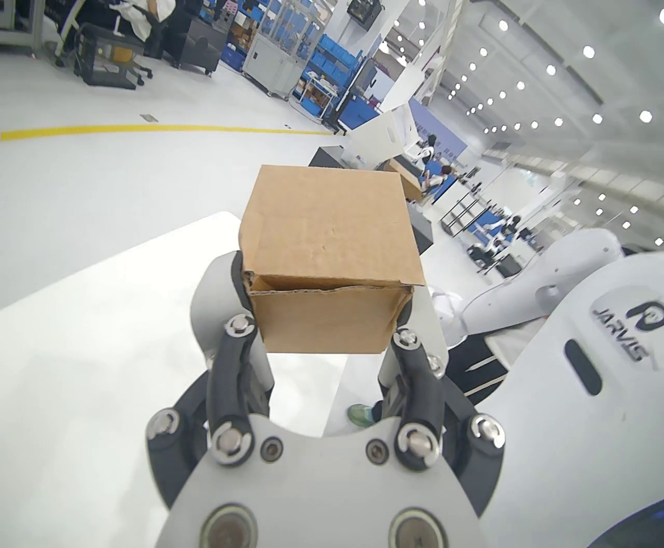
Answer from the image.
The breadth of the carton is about 7.3 centimetres.
